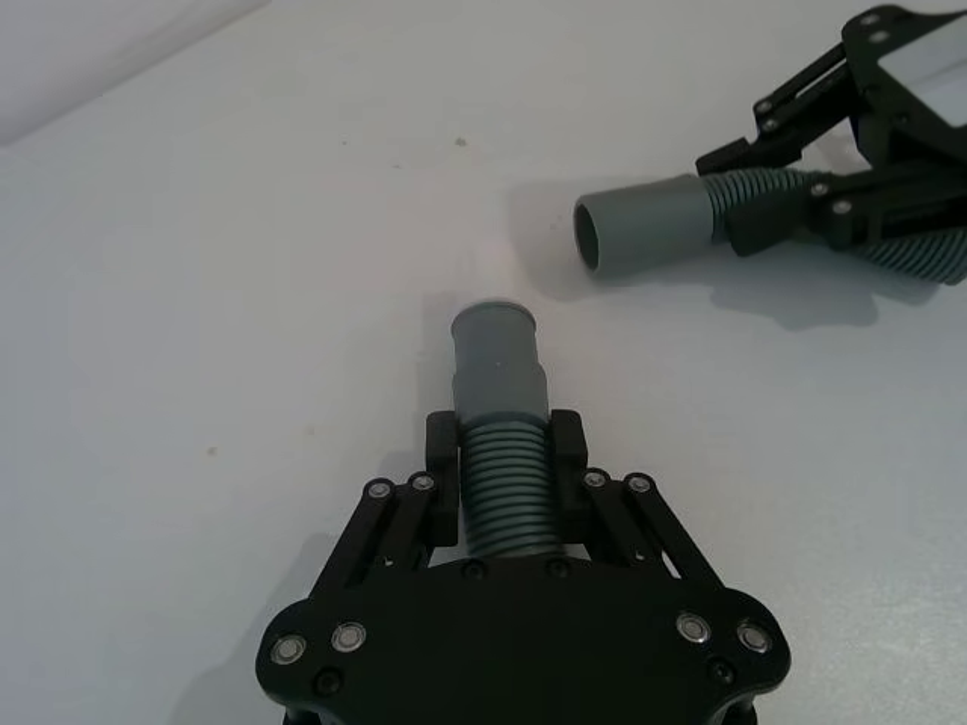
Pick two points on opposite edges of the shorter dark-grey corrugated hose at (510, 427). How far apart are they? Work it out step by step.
True size ≈ 2.2 cm
Edges: (460, 432), (547, 424)
Size in the image = sqrt((547 - 460)^2 + (432 - 424)^2) = 87 px
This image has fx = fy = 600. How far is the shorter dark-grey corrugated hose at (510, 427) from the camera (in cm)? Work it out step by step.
Depth = focal length * true size / size in the image = 600 * 2.2 / 87 = 15.2 cm
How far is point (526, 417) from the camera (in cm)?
14.7
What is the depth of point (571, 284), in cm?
19.1
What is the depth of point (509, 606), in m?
0.097
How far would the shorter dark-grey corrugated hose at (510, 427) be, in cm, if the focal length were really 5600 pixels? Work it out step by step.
Depth = focal length * true size / size in the image = 5600 * 2.2 / 87 = 141.6 cm
